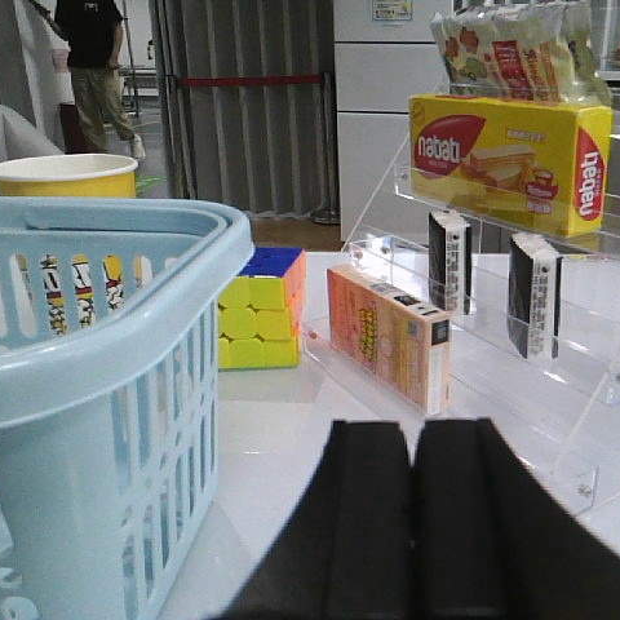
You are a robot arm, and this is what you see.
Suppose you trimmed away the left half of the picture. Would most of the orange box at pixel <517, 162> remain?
Yes
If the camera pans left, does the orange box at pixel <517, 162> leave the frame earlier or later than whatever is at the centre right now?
Earlier
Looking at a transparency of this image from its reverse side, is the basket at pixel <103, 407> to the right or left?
Right
